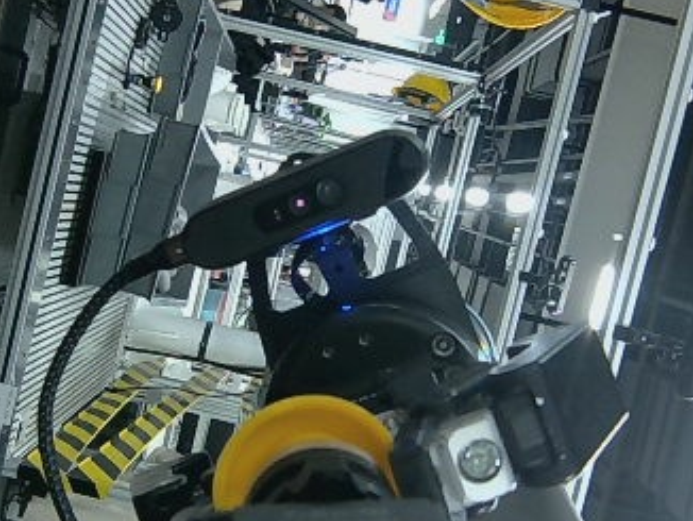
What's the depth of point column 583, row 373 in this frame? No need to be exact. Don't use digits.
two hundred thirty-nine millimetres
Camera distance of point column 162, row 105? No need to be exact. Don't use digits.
two thousand five hundred eighty-one millimetres
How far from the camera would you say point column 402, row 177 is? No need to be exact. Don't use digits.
three hundred twenty-four millimetres
